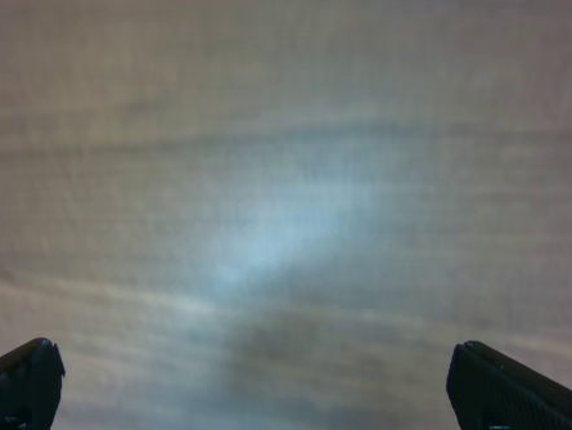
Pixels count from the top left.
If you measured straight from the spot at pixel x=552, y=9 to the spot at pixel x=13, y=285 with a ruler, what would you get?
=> about 388 mm
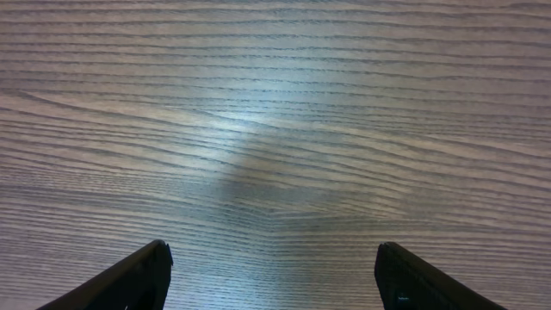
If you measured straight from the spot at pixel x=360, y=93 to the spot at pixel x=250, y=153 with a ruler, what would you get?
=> about 101 mm
